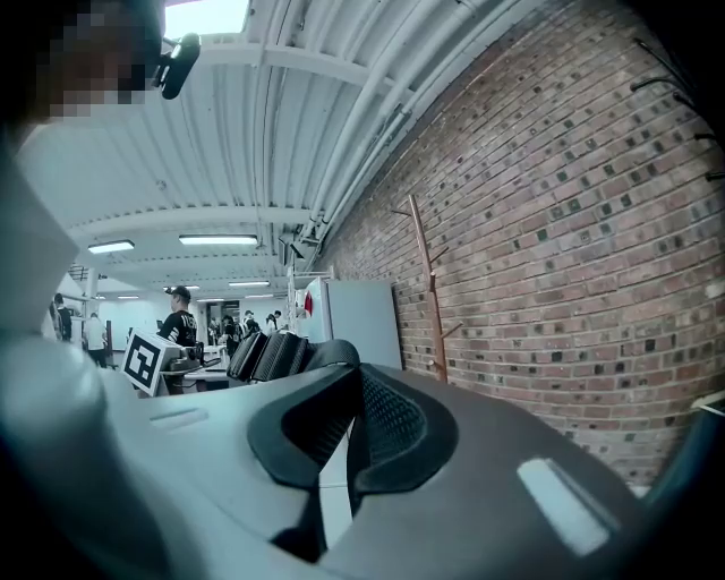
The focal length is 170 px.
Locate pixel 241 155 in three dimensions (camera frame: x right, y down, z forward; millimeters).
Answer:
(-1255, -1333, 1290)

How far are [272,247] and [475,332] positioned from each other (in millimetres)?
3920

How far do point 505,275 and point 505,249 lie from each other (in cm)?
11.1

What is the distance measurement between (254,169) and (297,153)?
0.47m

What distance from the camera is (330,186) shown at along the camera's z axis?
1570 mm

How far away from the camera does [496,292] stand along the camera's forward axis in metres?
0.64

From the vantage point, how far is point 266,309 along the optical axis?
3965 millimetres

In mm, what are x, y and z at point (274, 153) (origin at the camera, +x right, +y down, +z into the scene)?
(-913, -1354, 1389)

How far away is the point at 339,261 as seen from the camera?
244.1cm

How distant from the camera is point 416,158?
1.00 m

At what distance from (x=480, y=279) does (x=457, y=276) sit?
13.5 cm

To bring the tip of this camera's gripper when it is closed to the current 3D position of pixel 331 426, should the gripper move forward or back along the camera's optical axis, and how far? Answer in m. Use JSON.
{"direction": "back", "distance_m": 0.031}

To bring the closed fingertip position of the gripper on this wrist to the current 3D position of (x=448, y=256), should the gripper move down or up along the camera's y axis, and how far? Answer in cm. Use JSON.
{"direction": "up", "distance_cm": 20.6}

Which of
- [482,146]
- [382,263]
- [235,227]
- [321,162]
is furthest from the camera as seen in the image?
[235,227]

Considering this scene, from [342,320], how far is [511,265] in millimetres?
916

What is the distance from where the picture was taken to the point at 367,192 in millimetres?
1624

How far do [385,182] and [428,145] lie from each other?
507 mm

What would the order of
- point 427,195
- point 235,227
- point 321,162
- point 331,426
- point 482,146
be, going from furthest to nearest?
point 235,227
point 321,162
point 427,195
point 482,146
point 331,426

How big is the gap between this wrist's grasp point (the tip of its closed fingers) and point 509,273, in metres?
0.79

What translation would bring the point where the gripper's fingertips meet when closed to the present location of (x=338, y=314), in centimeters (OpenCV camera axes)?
(-14.4, 12.8, 90.9)

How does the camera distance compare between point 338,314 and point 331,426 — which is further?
point 338,314

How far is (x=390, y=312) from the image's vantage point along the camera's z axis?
3.937 ft

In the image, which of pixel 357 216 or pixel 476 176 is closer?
pixel 476 176

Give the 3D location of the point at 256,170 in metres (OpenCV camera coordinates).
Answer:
(-1.188, -1.272, 1.511)

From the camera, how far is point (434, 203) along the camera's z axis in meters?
0.92

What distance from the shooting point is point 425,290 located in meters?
1.04

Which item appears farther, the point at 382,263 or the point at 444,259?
the point at 382,263
